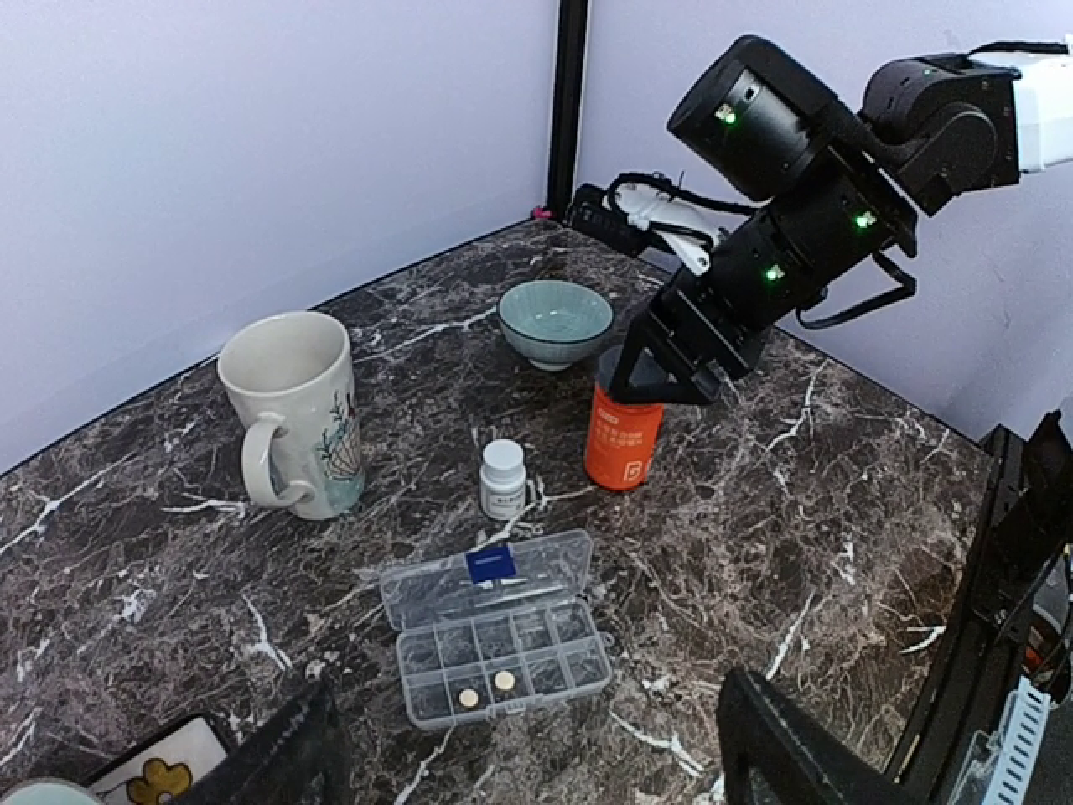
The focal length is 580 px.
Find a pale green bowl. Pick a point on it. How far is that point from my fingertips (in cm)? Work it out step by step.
Where the fingertips would meet: pixel (537, 710), depth ≈ 9.2 cm
Pale green bowl: pixel (557, 322), depth ≈ 58.8 cm
Forward = object depth − fingertip depth = 58.8 − 9.2 = 49.6 cm
Right of the fingertips ≈ 3.3 cm
Down from the fingertips ≈ -13.9 cm
Total distance = √(forward² + right² + down²) = √(49.6² + 3.3² + (-13.9)²) = 51.6 cm
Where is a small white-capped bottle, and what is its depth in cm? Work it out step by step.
Pixel: (505, 457)
Opposite edges: (482, 479), (525, 479)
Apparent size = 525 − 482 = 43 px
Actual size ≈ 3.1 cm
Depth = focal length × actual size / apparent size = 580 × 3.1 / 43 = 41.8 cm
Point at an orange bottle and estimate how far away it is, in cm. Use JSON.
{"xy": [624, 431], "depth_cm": 41.5}
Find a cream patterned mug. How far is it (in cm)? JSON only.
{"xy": [285, 369], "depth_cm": 40.2}
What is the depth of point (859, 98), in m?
0.507
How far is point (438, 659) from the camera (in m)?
0.342
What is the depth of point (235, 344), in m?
0.366
